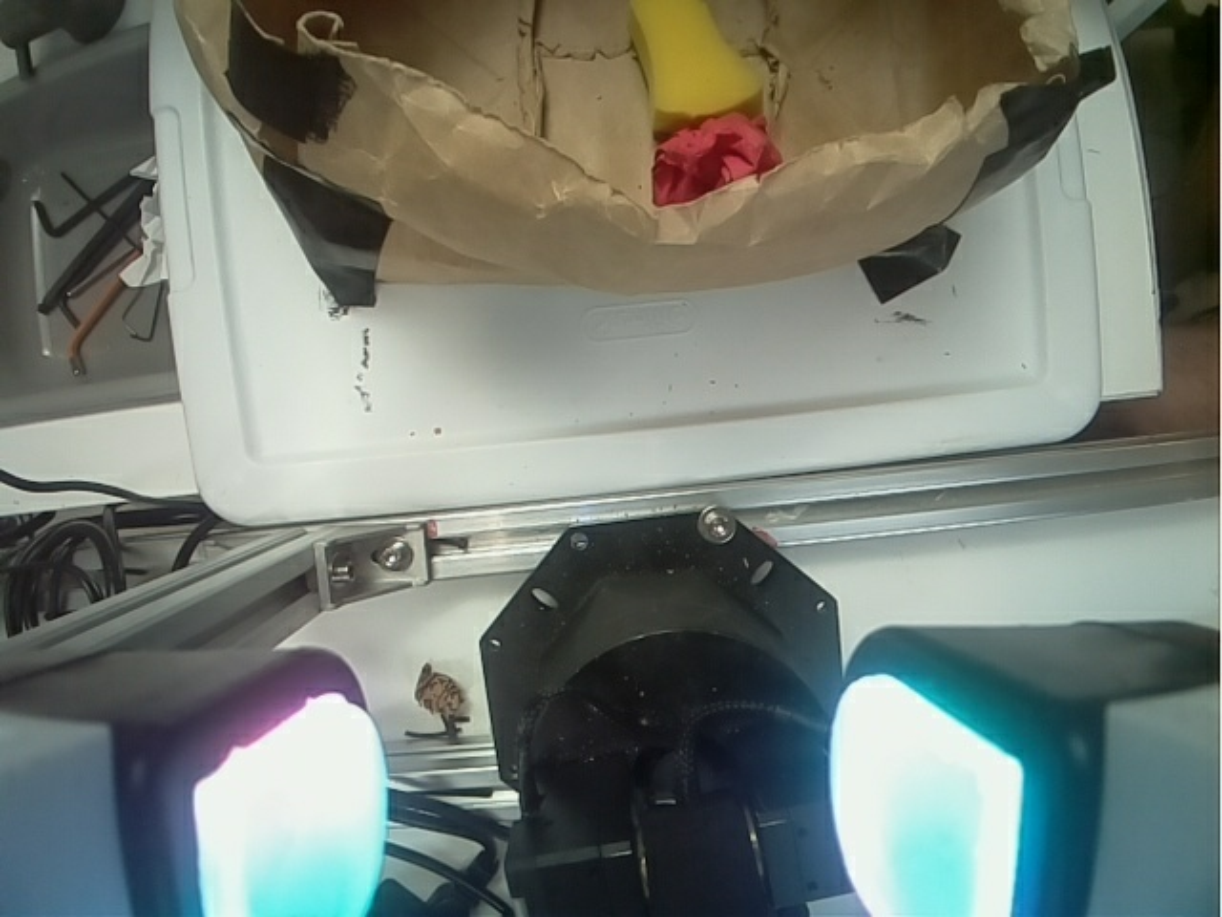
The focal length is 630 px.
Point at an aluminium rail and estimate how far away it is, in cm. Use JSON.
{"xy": [802, 507], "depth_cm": 28.5}
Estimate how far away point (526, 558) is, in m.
0.297
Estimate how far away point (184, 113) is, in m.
0.275
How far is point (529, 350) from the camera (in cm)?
28.3
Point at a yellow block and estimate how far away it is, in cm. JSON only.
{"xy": [692, 60], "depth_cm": 23.7}
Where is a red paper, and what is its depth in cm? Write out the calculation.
Position in the image: (711, 155)
Opposite edges: (653, 178), (768, 133)
Size in pixels = √((768 - 653)² + (178 - 133)²) = 123 px
Real size ≈ 4.8 cm
Distance = focal length · real size / size in pixels = 630 · 4.8 / 123 = 24.6 cm
